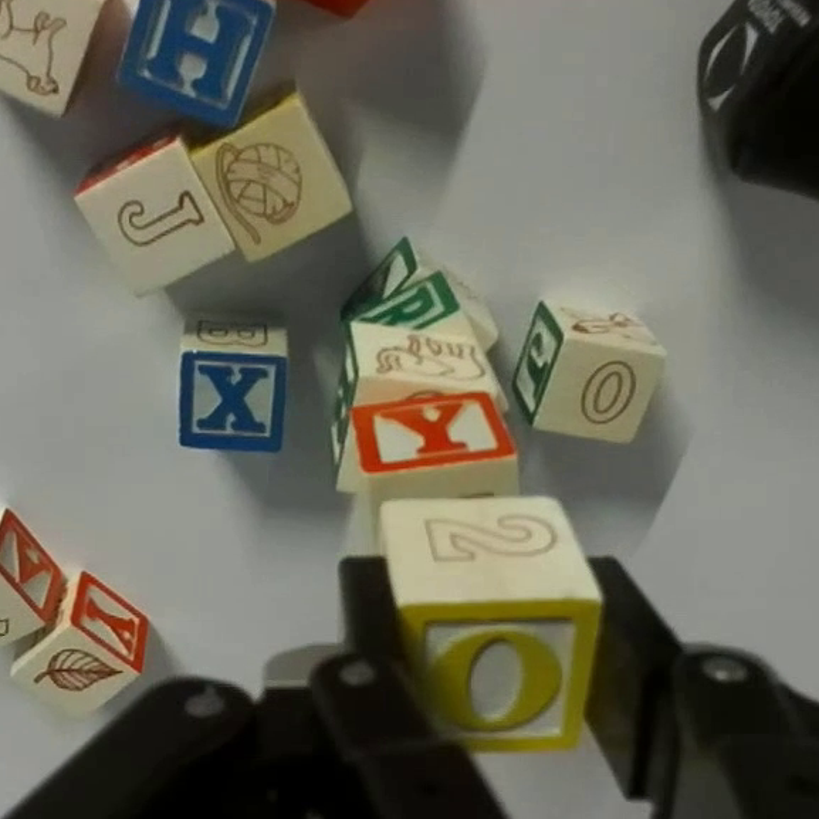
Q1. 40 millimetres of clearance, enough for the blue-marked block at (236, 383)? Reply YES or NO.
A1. YES

